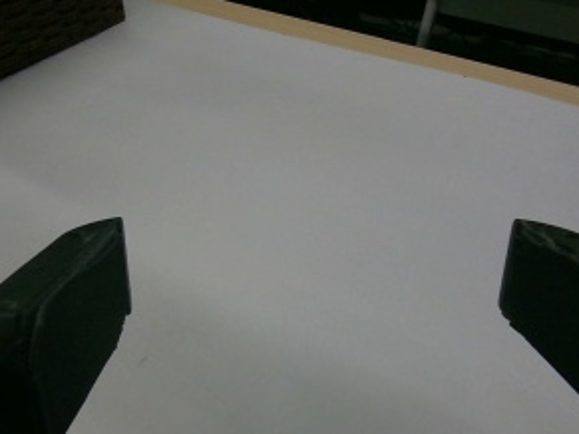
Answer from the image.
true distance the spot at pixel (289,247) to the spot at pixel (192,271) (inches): 2.4
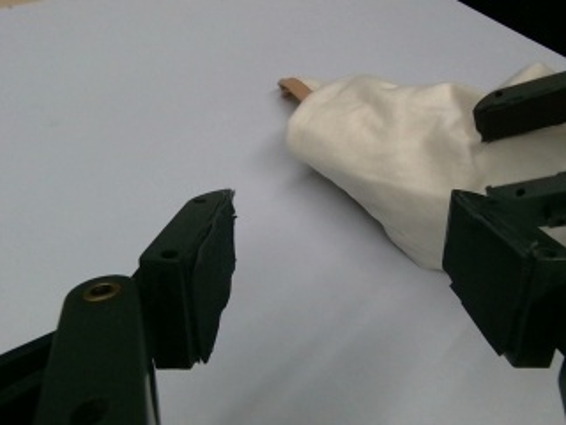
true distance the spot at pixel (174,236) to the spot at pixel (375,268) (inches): 5.2
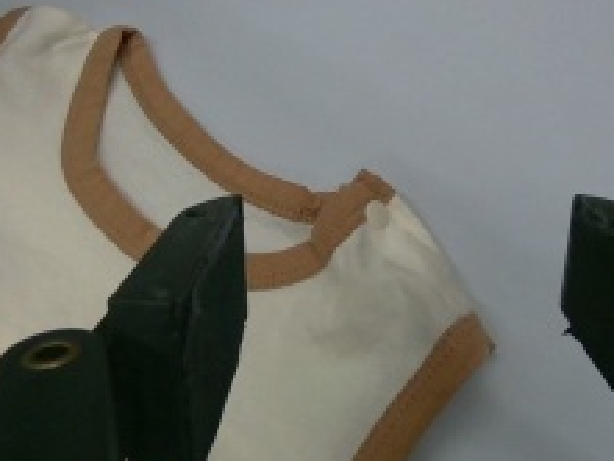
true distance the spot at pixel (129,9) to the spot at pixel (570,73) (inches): 6.8
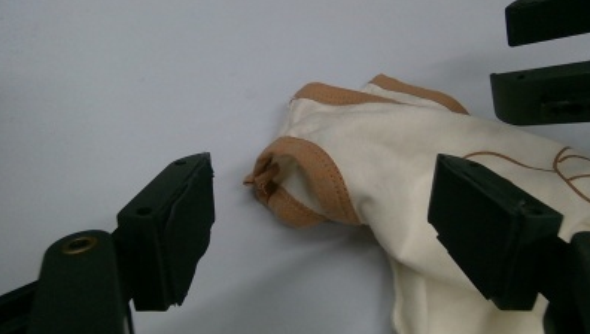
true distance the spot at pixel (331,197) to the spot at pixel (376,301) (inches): 2.1
